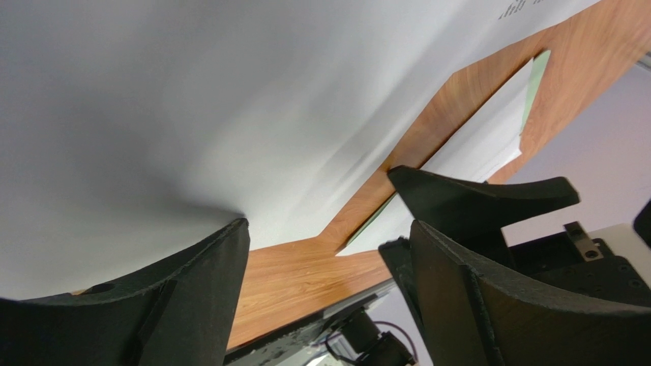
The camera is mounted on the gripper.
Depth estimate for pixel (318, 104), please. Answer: 0.123 m
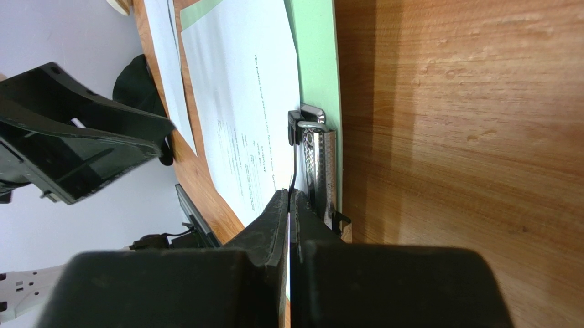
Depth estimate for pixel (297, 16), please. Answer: 0.138 m
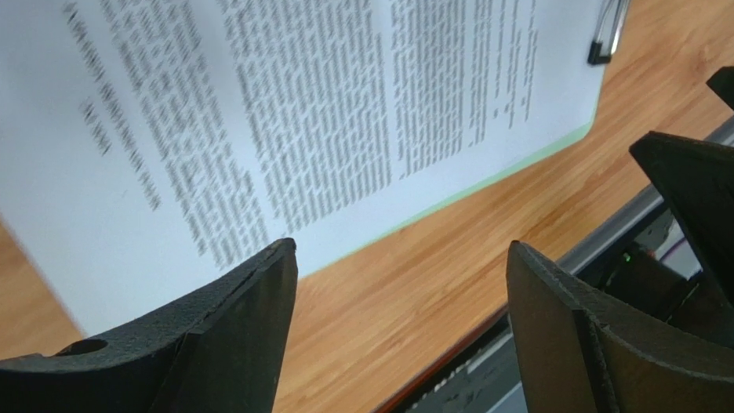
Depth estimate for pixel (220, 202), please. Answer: 0.213 m
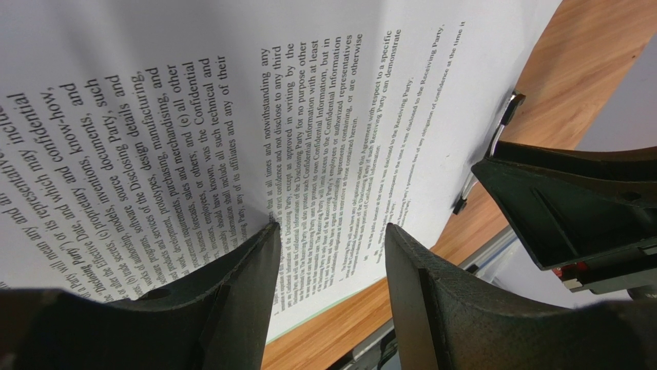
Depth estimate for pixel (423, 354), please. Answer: 0.088 m
